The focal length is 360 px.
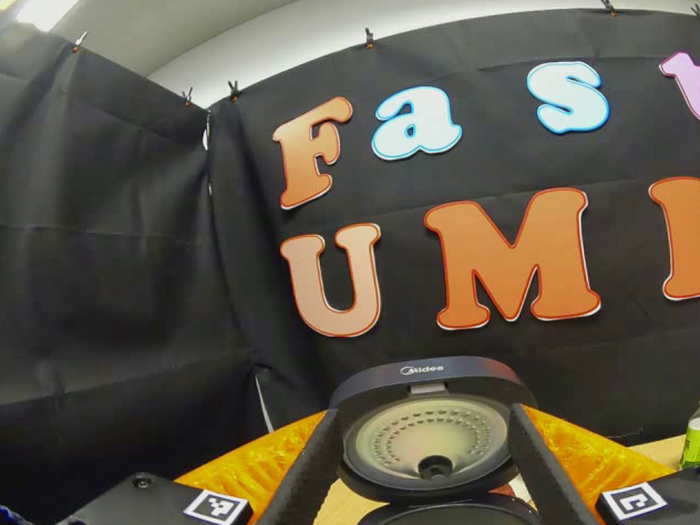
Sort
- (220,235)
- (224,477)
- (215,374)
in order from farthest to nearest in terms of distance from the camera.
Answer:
(220,235)
(215,374)
(224,477)

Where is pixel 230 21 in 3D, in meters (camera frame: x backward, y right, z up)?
(-1.508, -0.779, 1.538)

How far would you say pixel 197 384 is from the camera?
2.822 ft

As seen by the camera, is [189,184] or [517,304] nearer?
[517,304]

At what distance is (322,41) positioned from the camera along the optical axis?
1.157 meters

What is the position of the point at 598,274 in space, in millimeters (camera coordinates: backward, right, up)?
(-587, 498, -28)

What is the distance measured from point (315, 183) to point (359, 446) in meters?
0.770

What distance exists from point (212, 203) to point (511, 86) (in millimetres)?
1002

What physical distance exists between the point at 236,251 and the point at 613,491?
44.57 inches

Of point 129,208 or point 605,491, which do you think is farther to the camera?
point 129,208

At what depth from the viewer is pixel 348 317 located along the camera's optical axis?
34.38 inches

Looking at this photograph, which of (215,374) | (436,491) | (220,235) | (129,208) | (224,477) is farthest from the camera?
(220,235)

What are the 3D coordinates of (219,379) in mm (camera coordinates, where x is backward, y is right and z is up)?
(-945, -396, -382)

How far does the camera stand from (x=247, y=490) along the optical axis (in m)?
0.088

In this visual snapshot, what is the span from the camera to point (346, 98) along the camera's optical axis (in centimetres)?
93.5

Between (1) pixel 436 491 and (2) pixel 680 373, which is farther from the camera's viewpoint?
(2) pixel 680 373

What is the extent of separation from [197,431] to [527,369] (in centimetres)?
85.6

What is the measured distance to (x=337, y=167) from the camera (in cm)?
91.4

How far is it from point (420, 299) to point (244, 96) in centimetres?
105.3

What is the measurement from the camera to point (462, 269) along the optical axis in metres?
0.722

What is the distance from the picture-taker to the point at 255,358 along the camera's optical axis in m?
1.089

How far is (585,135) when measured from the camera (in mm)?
610

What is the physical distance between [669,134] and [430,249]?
66.5 centimetres
